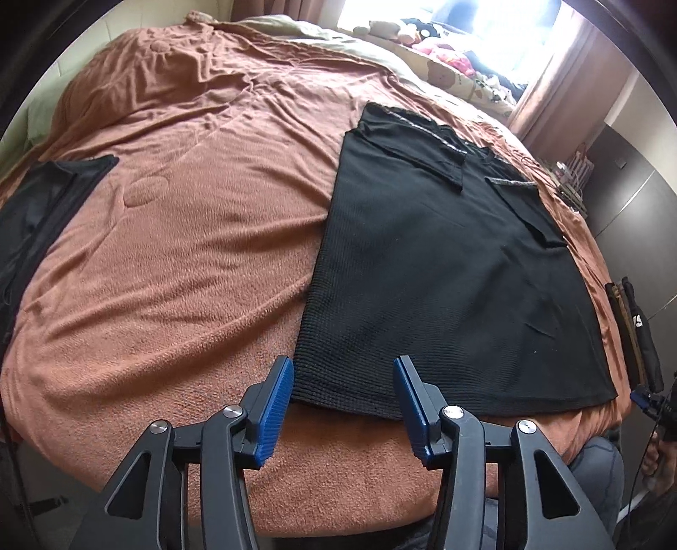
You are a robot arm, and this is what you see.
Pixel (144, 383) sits 4.6 inches from the camera.
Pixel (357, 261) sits 8.4 inches from the camera.
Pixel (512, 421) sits 6.9 inches from the camera.
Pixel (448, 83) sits 44.3 inches from the camera.
